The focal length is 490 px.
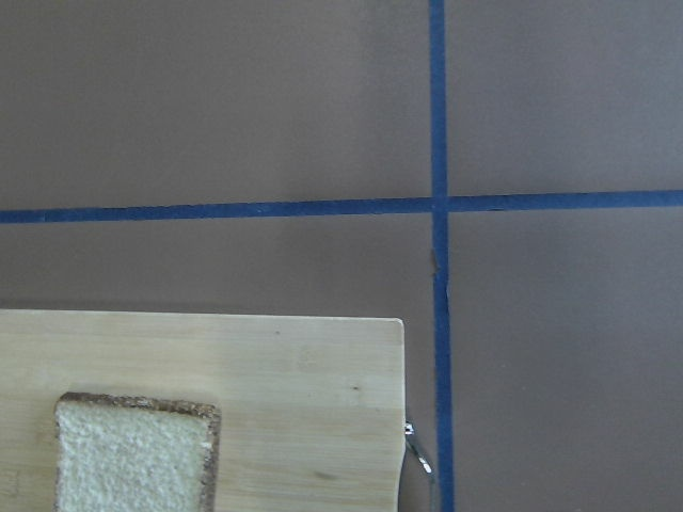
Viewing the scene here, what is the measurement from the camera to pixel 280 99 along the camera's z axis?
0.349 meters

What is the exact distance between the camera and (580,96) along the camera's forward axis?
0.320m

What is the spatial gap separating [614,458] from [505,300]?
11.6 cm

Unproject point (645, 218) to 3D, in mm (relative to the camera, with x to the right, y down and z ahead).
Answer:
(190, -23, 310)

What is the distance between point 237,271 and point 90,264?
11.2cm

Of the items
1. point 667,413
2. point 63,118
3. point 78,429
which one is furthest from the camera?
point 63,118

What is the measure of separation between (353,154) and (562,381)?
7.88 inches

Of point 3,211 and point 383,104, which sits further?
point 3,211

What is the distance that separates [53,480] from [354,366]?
0.223m

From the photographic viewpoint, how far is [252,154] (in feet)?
1.144

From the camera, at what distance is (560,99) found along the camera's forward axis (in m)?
0.321

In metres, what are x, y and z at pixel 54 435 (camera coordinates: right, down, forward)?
(-0.199, 0.125, 0.340)

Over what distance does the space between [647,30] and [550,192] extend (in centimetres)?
12.2

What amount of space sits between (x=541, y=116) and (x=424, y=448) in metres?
0.229

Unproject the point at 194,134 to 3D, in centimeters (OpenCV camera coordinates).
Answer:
(-10.7, -8.6, 35.6)

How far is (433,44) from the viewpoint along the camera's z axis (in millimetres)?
336

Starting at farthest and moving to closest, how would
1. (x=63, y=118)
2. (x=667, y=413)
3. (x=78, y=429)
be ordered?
(x=63, y=118)
(x=78, y=429)
(x=667, y=413)

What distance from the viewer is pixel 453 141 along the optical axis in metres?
0.329

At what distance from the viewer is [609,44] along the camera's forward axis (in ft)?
1.048

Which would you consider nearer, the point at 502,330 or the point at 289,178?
the point at 502,330

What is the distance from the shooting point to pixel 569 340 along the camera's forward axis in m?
0.311

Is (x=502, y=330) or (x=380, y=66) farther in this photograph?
(x=380, y=66)

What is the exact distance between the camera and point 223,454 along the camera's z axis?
32.3 cm
